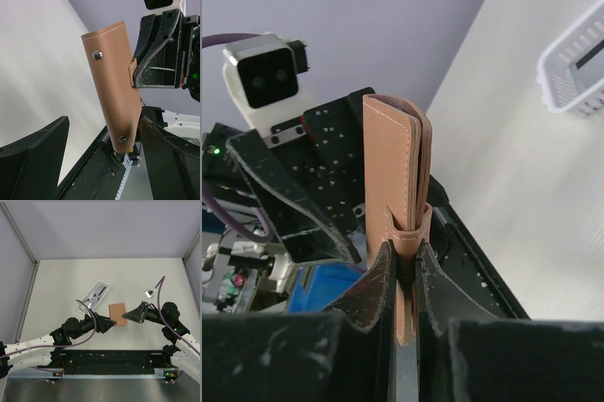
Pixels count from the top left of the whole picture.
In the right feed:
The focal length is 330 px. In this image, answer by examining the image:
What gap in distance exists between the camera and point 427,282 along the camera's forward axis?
0.095 metres

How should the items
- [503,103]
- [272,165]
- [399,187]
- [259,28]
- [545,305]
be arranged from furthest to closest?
[259,28] > [503,103] > [545,305] > [272,165] > [399,187]

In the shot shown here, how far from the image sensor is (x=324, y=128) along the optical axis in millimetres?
259

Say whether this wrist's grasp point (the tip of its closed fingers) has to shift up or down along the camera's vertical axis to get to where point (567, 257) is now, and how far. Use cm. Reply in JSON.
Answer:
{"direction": "down", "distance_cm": 3.8}

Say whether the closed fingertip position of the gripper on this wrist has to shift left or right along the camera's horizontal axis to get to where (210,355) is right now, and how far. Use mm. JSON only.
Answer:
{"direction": "left", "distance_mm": 21}

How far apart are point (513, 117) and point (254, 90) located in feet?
1.182

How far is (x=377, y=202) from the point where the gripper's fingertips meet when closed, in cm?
2.6

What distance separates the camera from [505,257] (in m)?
0.412

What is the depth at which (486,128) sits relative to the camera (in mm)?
529

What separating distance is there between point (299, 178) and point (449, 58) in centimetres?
64.1

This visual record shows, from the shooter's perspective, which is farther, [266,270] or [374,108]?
[266,270]

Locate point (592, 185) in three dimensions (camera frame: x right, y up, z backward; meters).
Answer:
(0.198, 0.016, -0.332)

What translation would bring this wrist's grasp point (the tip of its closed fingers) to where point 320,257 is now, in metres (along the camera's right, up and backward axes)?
(-0.058, -0.017, -0.074)

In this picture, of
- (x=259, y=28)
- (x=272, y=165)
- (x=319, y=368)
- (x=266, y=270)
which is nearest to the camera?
(x=319, y=368)

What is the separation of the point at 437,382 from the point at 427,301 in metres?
0.031

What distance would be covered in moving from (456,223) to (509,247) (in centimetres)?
12.8

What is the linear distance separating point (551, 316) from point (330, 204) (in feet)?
0.824

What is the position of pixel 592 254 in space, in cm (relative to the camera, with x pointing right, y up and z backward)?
(18.6, -5.2, -31.1)

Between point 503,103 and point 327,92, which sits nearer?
point 503,103

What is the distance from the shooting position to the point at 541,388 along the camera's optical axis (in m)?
0.029

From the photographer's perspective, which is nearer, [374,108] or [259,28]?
[374,108]

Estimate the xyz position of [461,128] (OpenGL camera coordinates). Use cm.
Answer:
(10.7, 13.3, -59.8)

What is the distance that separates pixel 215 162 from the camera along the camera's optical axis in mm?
291

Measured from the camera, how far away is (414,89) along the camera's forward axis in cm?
79.2

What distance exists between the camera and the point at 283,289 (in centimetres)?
145.9

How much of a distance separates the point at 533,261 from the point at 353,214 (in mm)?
226

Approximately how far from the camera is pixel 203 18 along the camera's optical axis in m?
0.624
